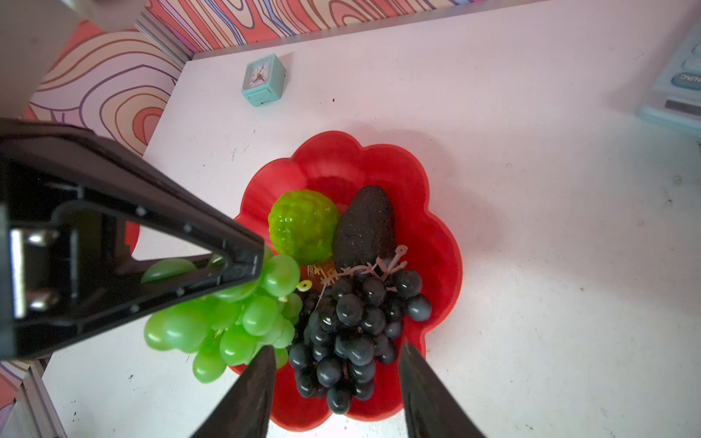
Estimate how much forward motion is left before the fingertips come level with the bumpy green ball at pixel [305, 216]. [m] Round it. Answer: Roughly 0.15 meters.
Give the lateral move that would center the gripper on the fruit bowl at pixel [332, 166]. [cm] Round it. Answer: 1 centimeter left.
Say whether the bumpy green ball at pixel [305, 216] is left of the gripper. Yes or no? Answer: Yes.
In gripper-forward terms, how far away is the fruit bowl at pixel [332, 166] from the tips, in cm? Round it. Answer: Roughly 22 centimeters.
